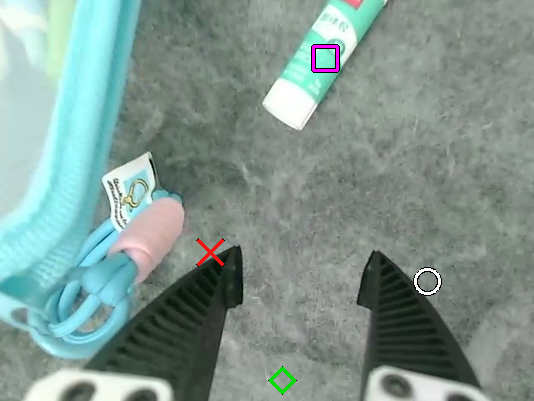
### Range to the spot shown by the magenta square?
0.151 meters

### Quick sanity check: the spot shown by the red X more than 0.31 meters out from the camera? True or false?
False

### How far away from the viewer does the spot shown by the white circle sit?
0.174 meters

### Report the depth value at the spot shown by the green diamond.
0.178 meters

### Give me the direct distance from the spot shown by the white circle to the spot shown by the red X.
0.101 meters

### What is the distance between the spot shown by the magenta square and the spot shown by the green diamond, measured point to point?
0.145 meters

